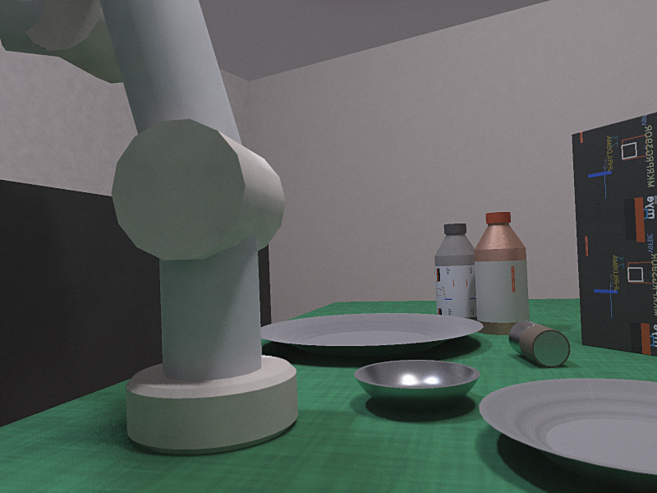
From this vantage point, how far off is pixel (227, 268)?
0.301 metres
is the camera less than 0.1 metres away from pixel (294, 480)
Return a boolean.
false
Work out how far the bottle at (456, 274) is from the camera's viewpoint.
0.686 metres
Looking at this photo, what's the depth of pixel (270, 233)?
0.353 metres
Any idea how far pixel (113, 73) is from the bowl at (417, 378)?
0.394 metres
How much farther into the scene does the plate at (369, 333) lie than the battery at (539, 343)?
0.211 metres
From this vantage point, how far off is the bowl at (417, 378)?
0.386 metres
